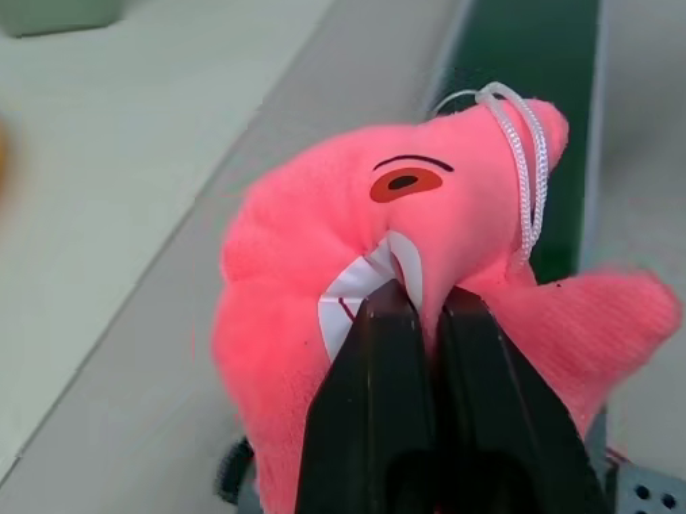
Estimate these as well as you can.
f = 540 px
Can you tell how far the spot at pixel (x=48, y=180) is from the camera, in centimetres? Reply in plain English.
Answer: The camera sees the spot at pixel (x=48, y=180) at a depth of 35 centimetres.
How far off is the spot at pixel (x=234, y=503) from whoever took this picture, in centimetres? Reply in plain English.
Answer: The spot at pixel (x=234, y=503) sits 17 centimetres from the camera.
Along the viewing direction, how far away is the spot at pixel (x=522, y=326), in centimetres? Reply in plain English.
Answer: The camera sees the spot at pixel (x=522, y=326) at a depth of 9 centimetres.
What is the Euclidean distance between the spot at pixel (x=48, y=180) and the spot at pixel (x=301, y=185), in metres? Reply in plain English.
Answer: The spot at pixel (x=301, y=185) lies at a distance from the spot at pixel (x=48, y=180) of about 0.29 metres.
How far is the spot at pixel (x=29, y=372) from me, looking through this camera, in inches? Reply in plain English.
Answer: The spot at pixel (x=29, y=372) has a depth from the camera of 11 inches.
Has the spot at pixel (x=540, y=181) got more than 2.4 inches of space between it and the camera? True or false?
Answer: True
